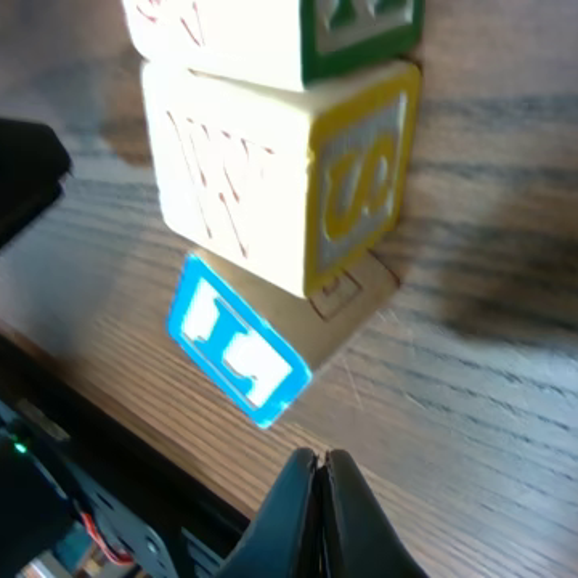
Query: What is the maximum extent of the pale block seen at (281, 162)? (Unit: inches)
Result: 1.6 inches
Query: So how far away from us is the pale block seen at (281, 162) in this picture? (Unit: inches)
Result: 2.7 inches
